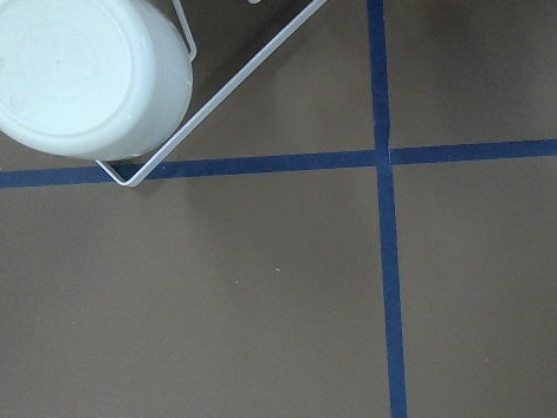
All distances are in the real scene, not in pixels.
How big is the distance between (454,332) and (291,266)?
105 mm

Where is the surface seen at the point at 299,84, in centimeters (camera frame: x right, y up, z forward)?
(1.3, 7.4, 32.8)

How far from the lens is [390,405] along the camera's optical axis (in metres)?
0.321

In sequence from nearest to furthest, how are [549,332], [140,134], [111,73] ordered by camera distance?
[111,73]
[140,134]
[549,332]

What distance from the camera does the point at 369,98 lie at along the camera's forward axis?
0.326m

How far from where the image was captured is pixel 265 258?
326mm

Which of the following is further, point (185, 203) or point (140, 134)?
point (185, 203)

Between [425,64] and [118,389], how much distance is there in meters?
0.265

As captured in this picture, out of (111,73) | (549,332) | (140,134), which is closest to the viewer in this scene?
(111,73)

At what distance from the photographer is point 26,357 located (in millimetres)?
330

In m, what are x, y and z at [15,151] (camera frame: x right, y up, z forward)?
(-0.155, 0.034, 0.333)

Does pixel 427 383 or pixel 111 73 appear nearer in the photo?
pixel 111 73

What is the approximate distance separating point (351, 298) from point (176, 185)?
0.123 metres

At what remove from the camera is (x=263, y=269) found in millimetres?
326

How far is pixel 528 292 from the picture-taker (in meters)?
0.320

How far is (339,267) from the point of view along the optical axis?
1.064ft

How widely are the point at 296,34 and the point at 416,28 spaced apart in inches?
2.80

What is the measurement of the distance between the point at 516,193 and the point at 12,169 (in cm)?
29.9

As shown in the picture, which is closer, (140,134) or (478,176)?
(140,134)

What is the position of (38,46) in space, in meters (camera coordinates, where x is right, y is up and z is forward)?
(-0.073, 0.049, 0.171)

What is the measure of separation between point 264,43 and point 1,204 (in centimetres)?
18.2

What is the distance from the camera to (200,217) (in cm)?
32.8

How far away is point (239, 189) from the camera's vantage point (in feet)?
1.075
